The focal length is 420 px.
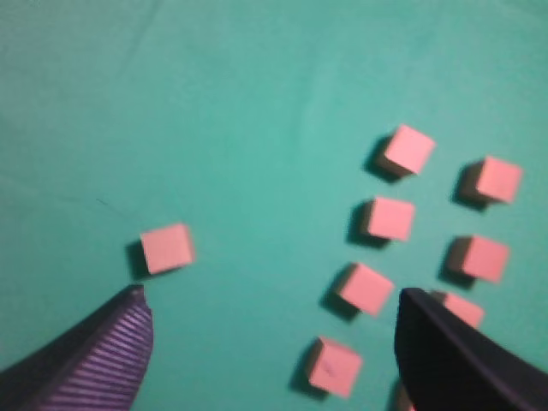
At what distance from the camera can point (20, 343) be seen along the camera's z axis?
1.053ft

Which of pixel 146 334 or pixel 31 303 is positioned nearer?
pixel 146 334

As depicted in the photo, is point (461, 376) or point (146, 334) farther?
point (146, 334)

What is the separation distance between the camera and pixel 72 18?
36.0 cm

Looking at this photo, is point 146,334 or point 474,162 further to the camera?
point 474,162

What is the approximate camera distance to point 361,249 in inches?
13.70

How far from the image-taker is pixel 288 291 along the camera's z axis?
0.342 metres

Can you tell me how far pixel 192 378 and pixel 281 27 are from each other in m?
0.301

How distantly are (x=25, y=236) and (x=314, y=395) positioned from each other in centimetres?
25.8

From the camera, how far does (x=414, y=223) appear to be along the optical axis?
35.2 cm

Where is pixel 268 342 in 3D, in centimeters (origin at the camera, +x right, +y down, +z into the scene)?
(-0.6, 12.2, 33.6)

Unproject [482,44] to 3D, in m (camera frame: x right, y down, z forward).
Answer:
(0.186, -0.131, 0.382)

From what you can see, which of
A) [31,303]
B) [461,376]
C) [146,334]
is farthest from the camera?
[31,303]

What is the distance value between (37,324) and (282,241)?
0.647ft

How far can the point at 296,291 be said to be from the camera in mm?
342

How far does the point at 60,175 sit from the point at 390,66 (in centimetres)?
29.3

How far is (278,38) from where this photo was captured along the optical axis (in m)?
0.369

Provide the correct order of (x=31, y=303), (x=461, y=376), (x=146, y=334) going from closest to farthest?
(x=461, y=376), (x=146, y=334), (x=31, y=303)

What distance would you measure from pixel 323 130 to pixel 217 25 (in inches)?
5.11

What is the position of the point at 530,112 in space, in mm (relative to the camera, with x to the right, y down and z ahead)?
(226, -69, 376)

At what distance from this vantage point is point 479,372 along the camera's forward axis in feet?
0.252

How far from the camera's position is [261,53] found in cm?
36.7

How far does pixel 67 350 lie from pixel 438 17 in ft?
1.314
